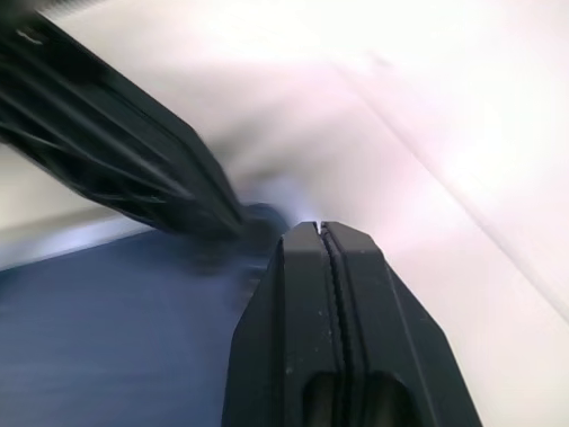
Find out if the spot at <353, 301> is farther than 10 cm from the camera Nope
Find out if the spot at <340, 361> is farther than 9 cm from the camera Nope
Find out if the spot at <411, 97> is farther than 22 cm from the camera Yep
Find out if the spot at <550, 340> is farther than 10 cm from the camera Yep
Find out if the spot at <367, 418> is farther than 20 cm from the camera Nope
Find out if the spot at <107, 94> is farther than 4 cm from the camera Yep
